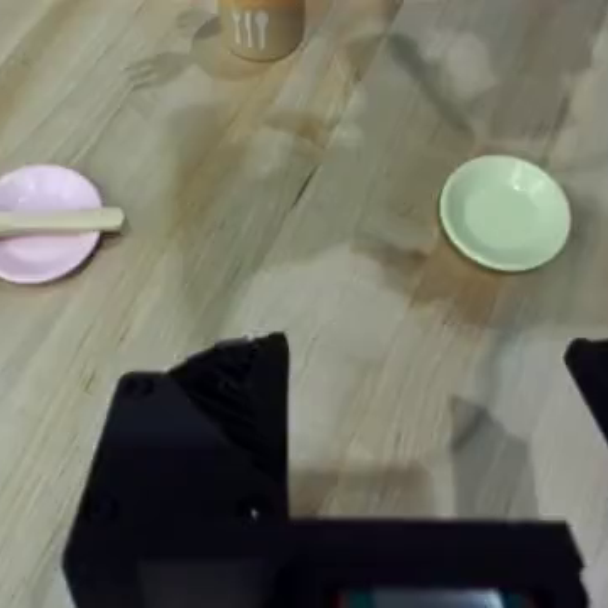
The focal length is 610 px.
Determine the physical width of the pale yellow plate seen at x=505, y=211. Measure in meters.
0.081 meters
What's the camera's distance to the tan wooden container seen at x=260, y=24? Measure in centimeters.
39.7 centimeters
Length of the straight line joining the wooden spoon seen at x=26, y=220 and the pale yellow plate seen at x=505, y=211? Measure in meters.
0.293 meters
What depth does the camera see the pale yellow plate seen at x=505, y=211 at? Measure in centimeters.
38.4 centimeters
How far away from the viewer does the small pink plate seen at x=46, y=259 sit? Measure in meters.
0.367 meters
